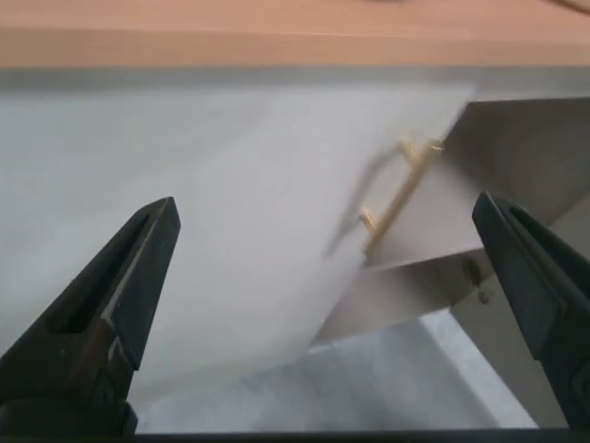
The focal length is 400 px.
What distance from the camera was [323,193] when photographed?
0.310m

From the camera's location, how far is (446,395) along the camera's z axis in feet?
2.893

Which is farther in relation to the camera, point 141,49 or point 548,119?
point 548,119

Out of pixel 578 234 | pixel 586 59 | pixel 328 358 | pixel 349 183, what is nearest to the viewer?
pixel 586 59

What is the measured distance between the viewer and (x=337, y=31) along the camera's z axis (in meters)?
0.167

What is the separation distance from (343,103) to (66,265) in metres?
0.210

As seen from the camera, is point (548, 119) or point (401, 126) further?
point (548, 119)

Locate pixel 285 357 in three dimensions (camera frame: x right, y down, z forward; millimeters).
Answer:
(-17, 240, 705)

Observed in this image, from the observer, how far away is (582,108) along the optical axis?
1.837ft

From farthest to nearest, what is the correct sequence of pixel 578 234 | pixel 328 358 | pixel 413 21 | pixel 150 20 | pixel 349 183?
pixel 328 358 > pixel 578 234 > pixel 349 183 > pixel 413 21 > pixel 150 20

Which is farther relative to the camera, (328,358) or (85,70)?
(328,358)

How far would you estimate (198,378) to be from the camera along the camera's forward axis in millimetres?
629

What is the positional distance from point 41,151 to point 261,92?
10.7cm

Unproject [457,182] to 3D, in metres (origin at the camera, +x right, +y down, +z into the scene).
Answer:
(0.282, -0.067, 0.694)

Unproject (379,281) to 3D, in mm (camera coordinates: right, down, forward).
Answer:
(180, 129, 864)

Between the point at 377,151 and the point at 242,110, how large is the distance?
0.116 m

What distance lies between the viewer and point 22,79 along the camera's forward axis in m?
0.153

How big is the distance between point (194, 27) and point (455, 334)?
39.27 inches

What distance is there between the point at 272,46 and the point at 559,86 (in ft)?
0.843

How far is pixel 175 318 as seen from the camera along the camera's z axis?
412 mm

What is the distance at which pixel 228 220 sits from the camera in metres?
0.294

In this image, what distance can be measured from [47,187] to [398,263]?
0.464 m

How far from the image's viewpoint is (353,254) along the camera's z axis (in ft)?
1.434
